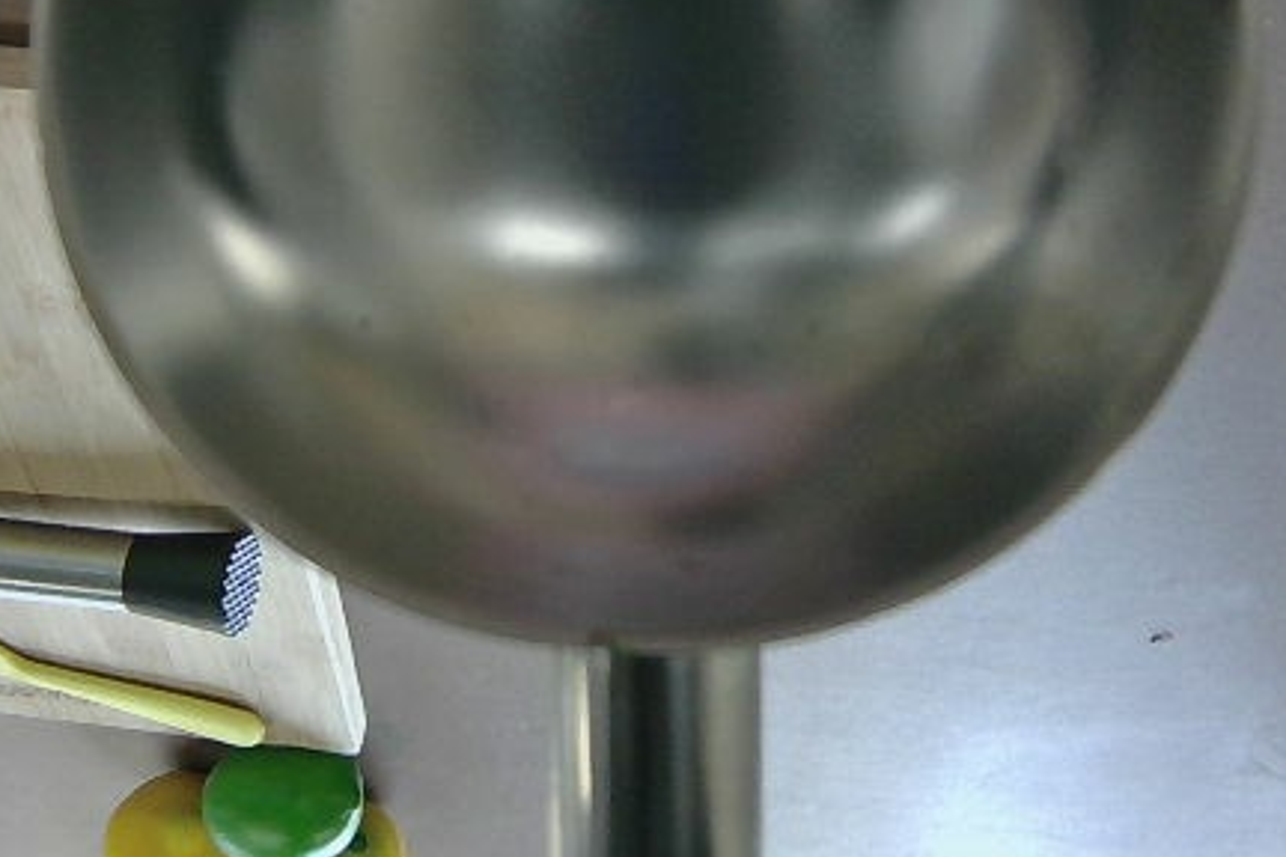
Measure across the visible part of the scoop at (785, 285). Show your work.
Real span ≈ 8.9 cm
Edges: (84, 285), (1213, 285)
Span in pixels = 1213 - 84 = 1129 px
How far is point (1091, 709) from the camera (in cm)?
47.3
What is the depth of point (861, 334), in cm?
9.1
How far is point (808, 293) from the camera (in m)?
0.090
